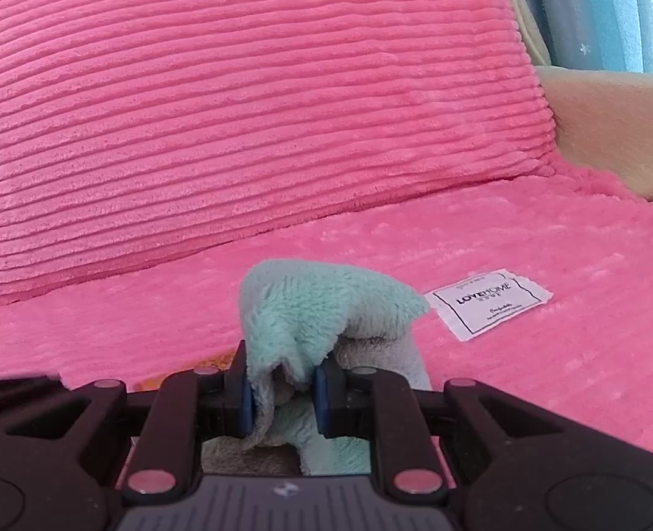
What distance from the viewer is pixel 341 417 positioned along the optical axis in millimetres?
102

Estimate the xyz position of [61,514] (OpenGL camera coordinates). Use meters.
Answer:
(-0.036, -0.035, -0.048)

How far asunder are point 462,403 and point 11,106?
0.541 meters

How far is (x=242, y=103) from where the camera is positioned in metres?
0.494

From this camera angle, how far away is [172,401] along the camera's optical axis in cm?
8.4

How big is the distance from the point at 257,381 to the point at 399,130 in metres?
0.463

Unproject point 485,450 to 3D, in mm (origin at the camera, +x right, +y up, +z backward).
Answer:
(27, -31, -70)

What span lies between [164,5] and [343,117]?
25.9cm

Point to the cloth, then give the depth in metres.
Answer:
[289,339], 0.115 metres

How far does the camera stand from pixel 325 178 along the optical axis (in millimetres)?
518

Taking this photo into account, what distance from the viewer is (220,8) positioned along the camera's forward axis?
47.5 centimetres

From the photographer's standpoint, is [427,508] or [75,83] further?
[75,83]

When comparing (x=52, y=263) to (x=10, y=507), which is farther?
(x=52, y=263)

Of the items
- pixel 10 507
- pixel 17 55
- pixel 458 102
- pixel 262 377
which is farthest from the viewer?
pixel 458 102

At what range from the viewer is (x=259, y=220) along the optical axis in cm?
50.9

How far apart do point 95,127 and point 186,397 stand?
46.6cm

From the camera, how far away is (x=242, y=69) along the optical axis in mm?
489

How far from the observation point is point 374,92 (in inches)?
20.17
